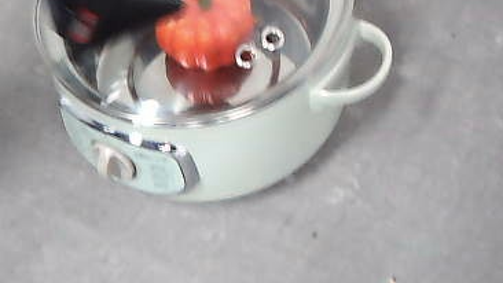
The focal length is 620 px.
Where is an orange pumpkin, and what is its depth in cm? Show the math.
Position in the image: (201, 35)
Edge pixels: (167, 54), (250, 10)
Span in pixels = √((250 - 167)² + (54 - 10)²) = 94 px
Physical span ≈ 7.7 cm
Depth = focal length × physical span / span in pixels = 620 × 7.7 / 94 = 50.8 cm
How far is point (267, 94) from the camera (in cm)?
41.5
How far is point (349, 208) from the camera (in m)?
0.514
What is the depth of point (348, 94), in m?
0.423
